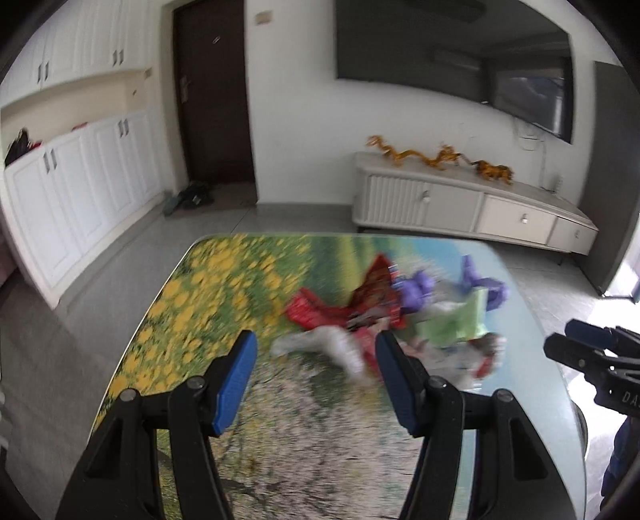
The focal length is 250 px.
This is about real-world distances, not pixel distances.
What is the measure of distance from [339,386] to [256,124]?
1.39 metres

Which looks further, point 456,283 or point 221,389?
point 456,283

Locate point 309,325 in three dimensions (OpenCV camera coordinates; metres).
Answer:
(-0.009, 0.063, 0.271)

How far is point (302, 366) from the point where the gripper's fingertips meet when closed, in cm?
12.7

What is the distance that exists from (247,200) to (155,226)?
76.3cm

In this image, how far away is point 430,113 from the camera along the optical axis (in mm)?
981

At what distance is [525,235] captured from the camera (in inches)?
40.25

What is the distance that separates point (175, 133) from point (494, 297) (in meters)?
2.46

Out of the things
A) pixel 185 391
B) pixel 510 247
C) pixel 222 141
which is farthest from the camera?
pixel 222 141

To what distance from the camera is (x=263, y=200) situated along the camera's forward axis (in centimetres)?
149.7

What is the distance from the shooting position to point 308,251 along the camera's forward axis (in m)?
0.40

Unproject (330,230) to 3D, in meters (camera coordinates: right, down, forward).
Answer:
(0.076, -0.218, 1.349)

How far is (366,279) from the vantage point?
26.8cm

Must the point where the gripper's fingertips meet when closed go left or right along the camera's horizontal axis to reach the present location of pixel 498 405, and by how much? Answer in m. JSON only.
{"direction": "right", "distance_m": 0.061}

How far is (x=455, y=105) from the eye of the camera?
92.6 centimetres

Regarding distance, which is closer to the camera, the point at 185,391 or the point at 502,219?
the point at 185,391

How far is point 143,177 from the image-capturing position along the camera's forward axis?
159.8 centimetres

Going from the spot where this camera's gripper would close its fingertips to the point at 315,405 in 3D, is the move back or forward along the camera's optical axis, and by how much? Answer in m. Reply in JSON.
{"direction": "forward", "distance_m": 0.074}

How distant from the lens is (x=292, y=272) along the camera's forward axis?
0.36 m

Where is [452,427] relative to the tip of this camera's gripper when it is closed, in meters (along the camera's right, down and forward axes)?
(0.039, 0.010, -0.079)

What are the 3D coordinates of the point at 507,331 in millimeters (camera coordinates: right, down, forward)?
(257, 83, 250)

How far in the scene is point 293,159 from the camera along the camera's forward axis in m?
1.29

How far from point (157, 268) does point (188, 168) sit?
1332 millimetres

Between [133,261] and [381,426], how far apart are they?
1.63m

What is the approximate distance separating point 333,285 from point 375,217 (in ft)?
2.87

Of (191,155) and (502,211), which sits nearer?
(502,211)

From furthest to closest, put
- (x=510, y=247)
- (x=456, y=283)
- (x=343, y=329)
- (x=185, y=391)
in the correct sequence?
(x=510, y=247) > (x=456, y=283) > (x=343, y=329) > (x=185, y=391)
